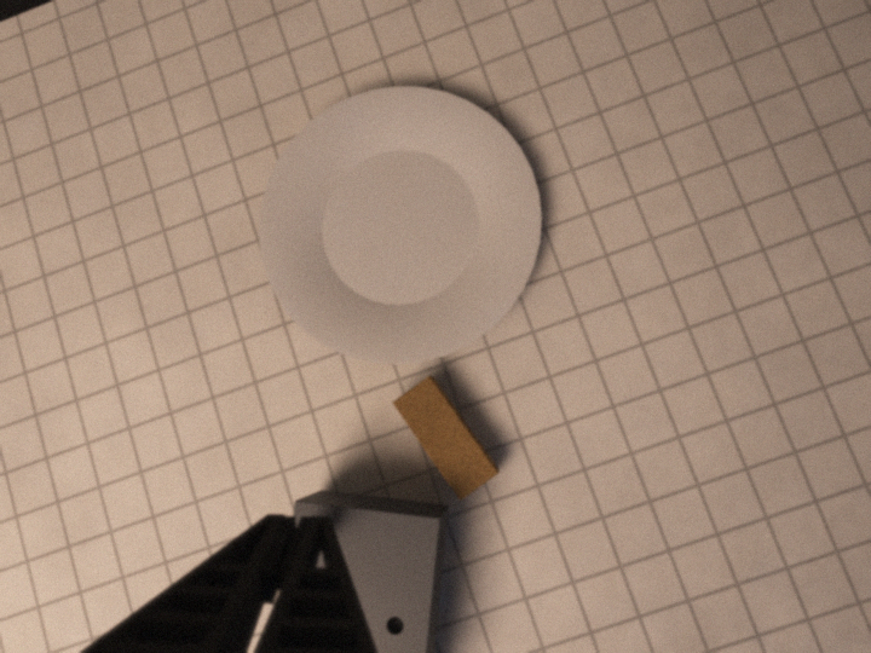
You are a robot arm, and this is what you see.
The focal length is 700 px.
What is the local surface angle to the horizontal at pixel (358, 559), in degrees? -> 0
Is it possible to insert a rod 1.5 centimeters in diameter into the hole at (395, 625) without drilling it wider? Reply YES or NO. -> NO
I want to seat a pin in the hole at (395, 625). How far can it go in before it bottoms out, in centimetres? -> 1.0
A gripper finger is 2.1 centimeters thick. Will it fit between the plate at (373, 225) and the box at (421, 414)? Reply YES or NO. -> NO
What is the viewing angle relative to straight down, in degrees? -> 9
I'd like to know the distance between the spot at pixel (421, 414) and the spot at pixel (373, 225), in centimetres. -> 13.3
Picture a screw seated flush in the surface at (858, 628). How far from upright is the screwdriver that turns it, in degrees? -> 0
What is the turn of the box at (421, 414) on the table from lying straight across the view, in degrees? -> 55
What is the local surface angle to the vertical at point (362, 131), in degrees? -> 76
